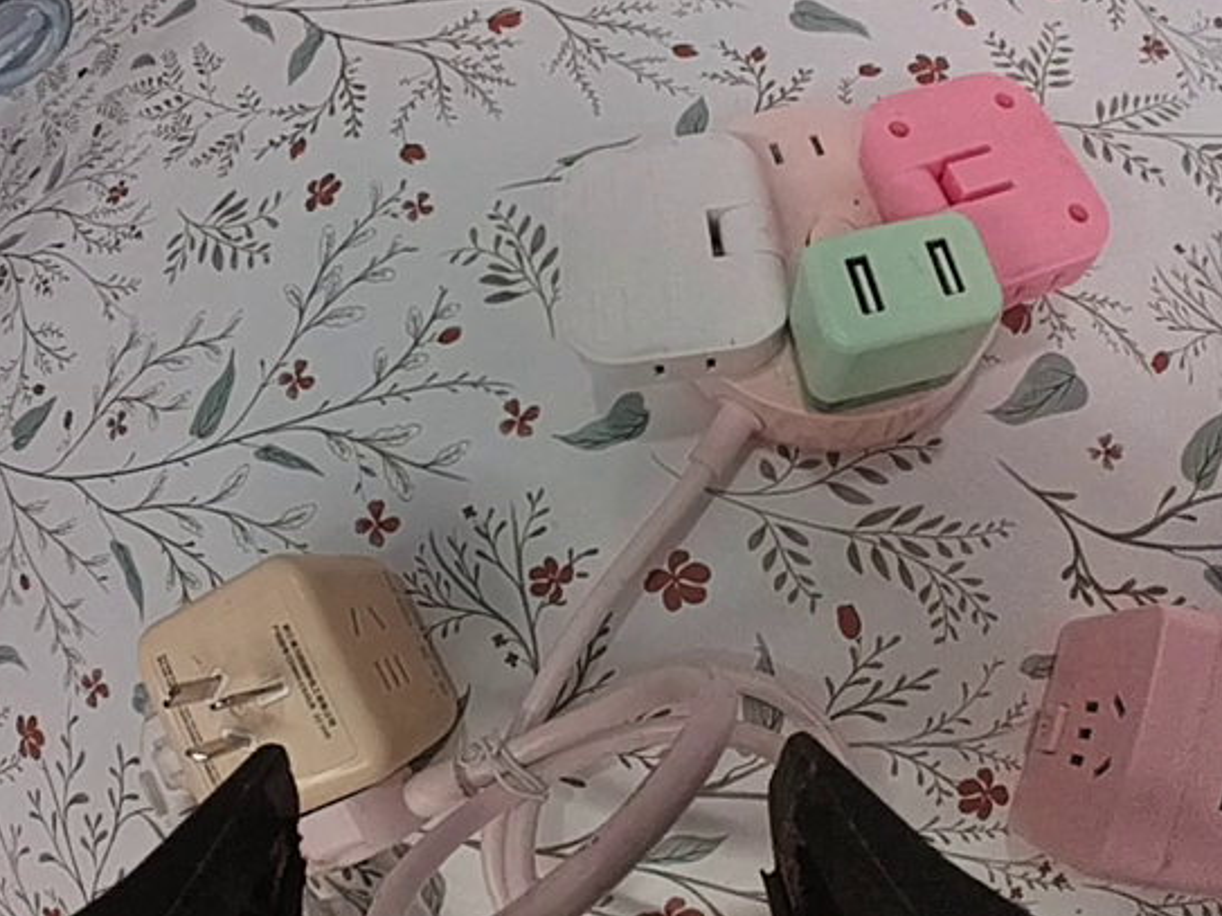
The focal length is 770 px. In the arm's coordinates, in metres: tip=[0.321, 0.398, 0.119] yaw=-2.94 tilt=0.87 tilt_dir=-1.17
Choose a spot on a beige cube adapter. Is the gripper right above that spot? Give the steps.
Beige cube adapter: at (298, 719)
Spot straight below the gripper: (607, 748)
Error right in the picture ≈ -0.065 m
Error up in the picture ≈ 0.006 m
Picture right, in the arm's axes = (cos(yaw), sin(yaw)) = (cos(-2.94), sin(-2.94)) = (-0.980, -0.200)
Picture up, in the arm's axes = (-sin(yaw), cos(yaw)) = (0.200, -0.980)
Move = error right × picture right + error up × picture up = -0.065 × (-0.980, -0.200) + 0.006 × (0.200, -0.980) = (0.065, 0.007) m
Target = tip + move = (0.321, 0.398) + (0.065, 0.007) = (0.386, 0.405) m
Distance to move = √(0.065² + 0.007²) = 0.065 m
Lined up (within 0.02 m)? 0.065 ≥ 0.02, so no
